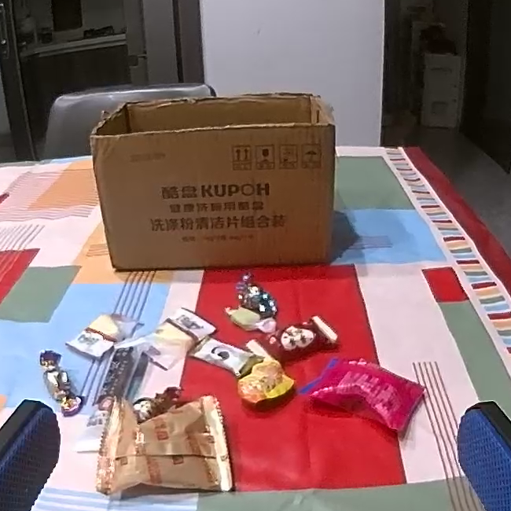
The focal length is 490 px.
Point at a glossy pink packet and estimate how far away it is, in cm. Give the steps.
Location: (358, 386)
Opposite edges: (354, 412), (373, 363)
Apparent span = √((373 - 354)² + (412 - 363)²) = 53 px
True span ≈ 3.8 cm
Distance = focal length · true span / apparent span = 490 · 3.8 / 53 = 35.1 cm
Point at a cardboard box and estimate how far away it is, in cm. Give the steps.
Location: (201, 181)
Opposite edges: (97, 187), (333, 176)
Apparent span = √((333 - 97)² + (187 - 176)²) = 236 px
True span ≈ 23.0 cm
Distance = focal length · true span / apparent span = 490 · 23.0 / 236 = 47.8 cm
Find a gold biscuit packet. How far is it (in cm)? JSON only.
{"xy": [179, 446], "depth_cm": 28.1}
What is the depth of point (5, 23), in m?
1.476
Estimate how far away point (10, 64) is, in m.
1.564
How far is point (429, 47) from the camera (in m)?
3.296
